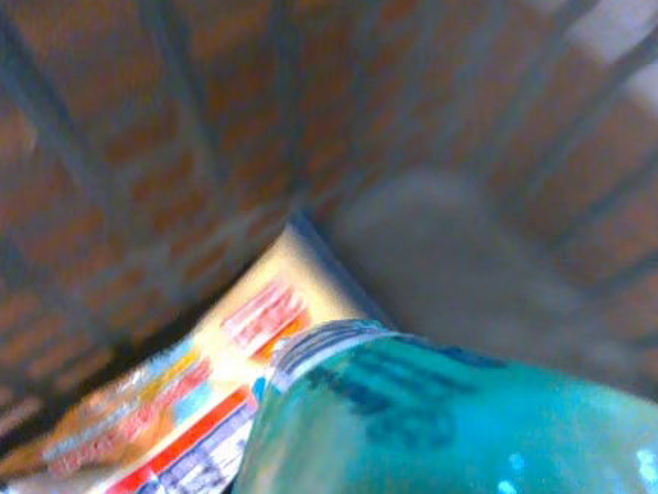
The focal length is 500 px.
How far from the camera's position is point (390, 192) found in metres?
0.301

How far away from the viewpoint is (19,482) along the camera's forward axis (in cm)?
20.9

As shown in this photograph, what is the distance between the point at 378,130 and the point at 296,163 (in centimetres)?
5.2

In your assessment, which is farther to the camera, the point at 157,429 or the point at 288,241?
the point at 288,241

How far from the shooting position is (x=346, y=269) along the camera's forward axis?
0.941 feet

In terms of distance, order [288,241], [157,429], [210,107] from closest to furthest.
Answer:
[210,107]
[157,429]
[288,241]

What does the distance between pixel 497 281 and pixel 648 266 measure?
81 millimetres

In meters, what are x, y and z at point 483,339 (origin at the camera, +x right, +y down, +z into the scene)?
(0.088, 0.052, 0.275)

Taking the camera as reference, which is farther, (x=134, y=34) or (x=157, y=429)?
(x=157, y=429)

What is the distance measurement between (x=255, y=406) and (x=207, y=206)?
96 millimetres

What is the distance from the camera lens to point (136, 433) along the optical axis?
0.740 feet

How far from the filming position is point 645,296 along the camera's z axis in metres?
0.242

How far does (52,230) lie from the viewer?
163mm

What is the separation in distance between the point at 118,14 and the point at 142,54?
1.4cm

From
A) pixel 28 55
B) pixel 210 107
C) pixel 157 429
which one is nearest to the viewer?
pixel 28 55

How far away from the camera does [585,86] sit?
0.668 ft

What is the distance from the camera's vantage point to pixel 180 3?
0.130 meters

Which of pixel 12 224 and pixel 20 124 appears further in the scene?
pixel 12 224

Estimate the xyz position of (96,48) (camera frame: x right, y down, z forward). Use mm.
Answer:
(-57, -49, 125)

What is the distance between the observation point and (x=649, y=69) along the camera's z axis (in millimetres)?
178

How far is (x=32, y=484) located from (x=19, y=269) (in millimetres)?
100

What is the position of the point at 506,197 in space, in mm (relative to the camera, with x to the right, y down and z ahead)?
(105, -29, 283)

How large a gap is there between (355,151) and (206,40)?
11.8cm
